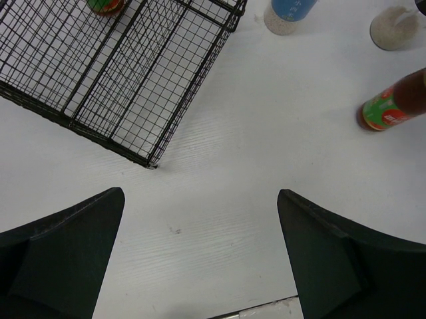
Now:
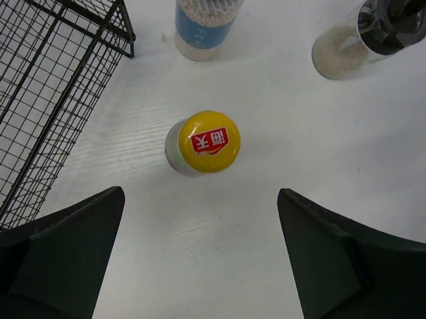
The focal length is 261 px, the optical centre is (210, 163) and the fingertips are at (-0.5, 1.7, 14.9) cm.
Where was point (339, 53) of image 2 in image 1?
[394, 26]
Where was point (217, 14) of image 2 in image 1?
out of view
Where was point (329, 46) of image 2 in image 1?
[386, 21]
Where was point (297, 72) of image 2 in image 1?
[358, 45]
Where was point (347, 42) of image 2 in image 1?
[401, 17]
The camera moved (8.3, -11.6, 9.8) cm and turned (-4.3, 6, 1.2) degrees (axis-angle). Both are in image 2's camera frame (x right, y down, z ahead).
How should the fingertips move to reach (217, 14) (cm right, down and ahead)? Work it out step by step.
In image 1: out of view, so can't triangulate
Depth by eye ≈ 21.3 cm
Right of the camera ≈ 0.6 cm
Down from the camera ≈ -12.4 cm
Offset = (right, down, depth) - fingertips = (0.6, -12.4, 21.3) - (-0.5, 1.7, 14.9) = (1.1, -14.1, 6.4) cm
If I closed now, would that point be between the fingertips? no
